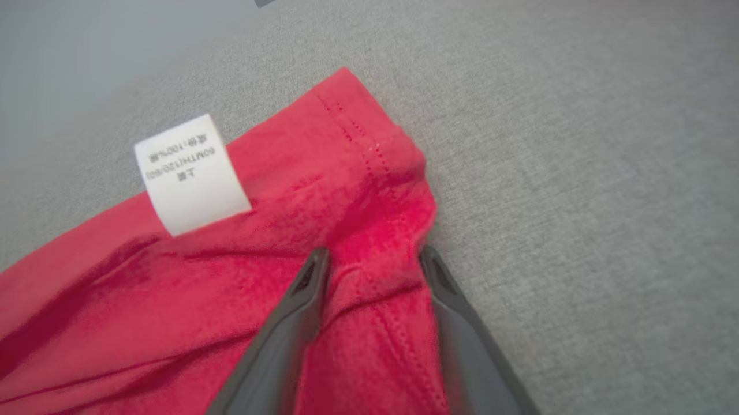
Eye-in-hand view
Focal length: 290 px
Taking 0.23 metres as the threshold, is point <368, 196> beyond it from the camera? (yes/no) no
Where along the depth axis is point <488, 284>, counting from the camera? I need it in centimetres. Its depth is about 8 centimetres.
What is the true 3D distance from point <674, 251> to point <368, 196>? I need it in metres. Close to 0.09 metres.
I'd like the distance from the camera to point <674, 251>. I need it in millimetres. About 74 millimetres.
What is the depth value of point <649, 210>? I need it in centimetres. Looks like 8 centimetres.
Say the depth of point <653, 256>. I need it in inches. Maybe 3 inches.
